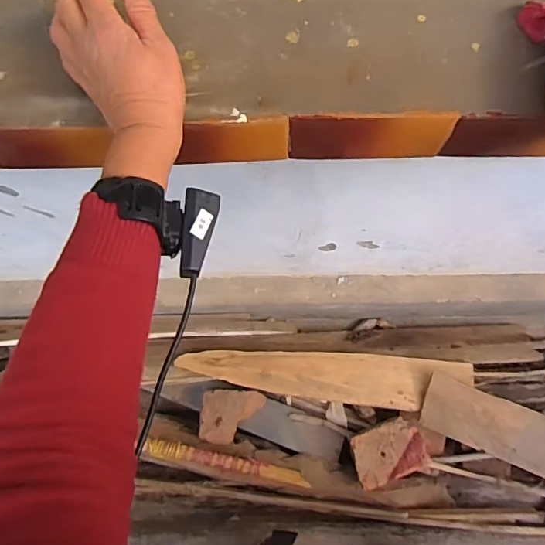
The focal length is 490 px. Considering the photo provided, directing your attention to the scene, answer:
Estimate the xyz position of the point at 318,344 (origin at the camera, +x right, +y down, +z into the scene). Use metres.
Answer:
(0.115, 0.178, 1.211)

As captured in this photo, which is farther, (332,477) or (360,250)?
(332,477)

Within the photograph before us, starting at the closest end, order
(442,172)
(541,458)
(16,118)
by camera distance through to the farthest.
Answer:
1. (16,118)
2. (442,172)
3. (541,458)

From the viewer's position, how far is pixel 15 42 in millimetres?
456

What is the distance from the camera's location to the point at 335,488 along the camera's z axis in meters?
1.09

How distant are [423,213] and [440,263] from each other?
0.25 meters

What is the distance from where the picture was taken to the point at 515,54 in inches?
17.20

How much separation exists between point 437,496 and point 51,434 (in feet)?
3.32

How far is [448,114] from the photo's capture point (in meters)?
0.43

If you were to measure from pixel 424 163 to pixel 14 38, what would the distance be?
503 millimetres

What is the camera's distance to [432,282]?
3.639 feet

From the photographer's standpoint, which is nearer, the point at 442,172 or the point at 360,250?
the point at 442,172

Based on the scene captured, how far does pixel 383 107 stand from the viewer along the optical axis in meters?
0.43

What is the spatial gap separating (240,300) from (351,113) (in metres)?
0.74

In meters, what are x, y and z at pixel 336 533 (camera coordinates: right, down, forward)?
(0.138, 0.559, 1.050)

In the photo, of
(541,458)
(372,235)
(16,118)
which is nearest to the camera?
(16,118)

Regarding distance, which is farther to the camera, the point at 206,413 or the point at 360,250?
the point at 206,413

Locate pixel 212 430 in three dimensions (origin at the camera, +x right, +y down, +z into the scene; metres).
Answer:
(-0.135, 0.358, 1.111)

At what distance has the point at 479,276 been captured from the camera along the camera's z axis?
43.03 inches

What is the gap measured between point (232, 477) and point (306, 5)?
0.97 meters

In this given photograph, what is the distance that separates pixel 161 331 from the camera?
1.21m

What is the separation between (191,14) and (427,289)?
2.740 feet

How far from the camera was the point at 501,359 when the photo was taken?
1.22 meters
